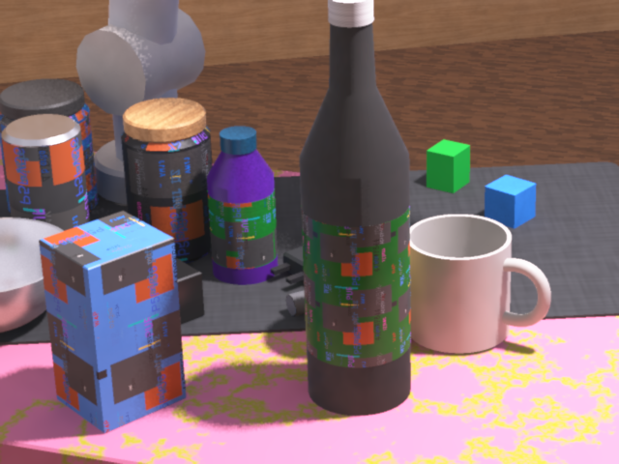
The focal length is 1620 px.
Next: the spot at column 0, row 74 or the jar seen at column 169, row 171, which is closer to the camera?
jar seen at column 169, row 171

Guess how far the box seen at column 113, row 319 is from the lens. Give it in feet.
3.7

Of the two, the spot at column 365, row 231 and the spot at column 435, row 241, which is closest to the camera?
spot at column 365, row 231

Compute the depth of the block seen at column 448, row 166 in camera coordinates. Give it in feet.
4.9

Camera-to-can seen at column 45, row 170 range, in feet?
4.4

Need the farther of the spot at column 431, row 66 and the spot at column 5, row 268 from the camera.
spot at column 431, row 66

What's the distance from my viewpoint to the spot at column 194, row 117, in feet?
4.4

